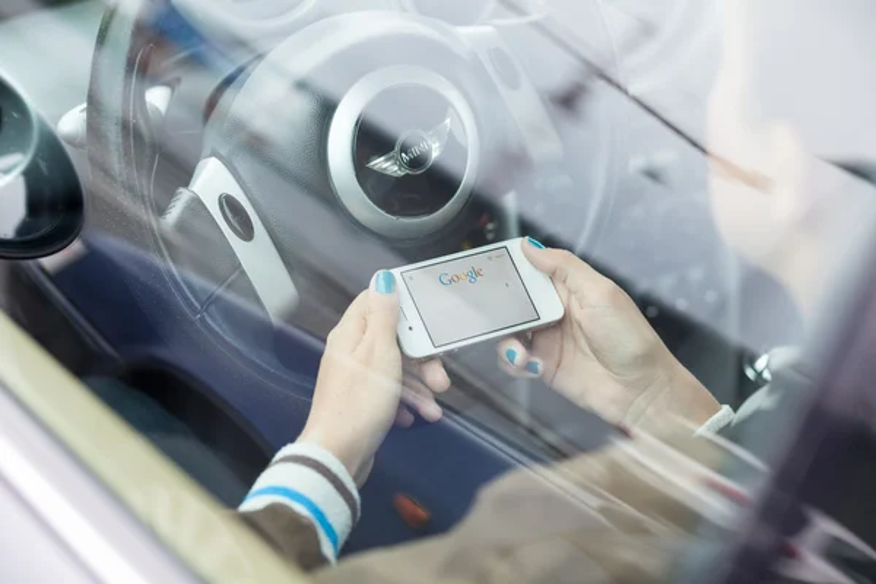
Input: I need the width of the white smartphone near x=472, y=300.
Output: 7 cm.
Input: I need the width of the chrome trim ring near x=348, y=145.
Output: 12 cm.
Input: What's the end-to-end length of the white smartphone near x=472, y=300?
Output: 12 cm.
Input: What is the distance between the camera and the white smartphone near x=472, y=300?
Output: 103 cm.
Input: Depth estimate for the chrome trim ring near x=348, y=145, please.
Output: 104 cm.
Input: What's the camera's distance to the striped sleeve cuff near x=310, y=492?
Output: 88 cm.
